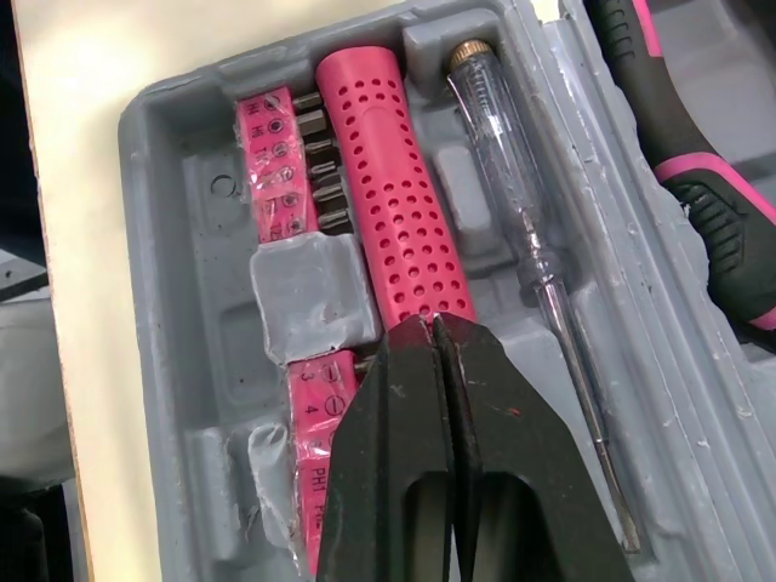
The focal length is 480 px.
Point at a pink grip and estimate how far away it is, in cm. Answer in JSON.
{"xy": [410, 254], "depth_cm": 11.8}
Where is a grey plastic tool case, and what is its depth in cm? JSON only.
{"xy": [691, 393], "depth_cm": 9.9}
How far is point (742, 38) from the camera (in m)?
0.12
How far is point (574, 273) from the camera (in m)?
0.11
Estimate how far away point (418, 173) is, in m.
0.12
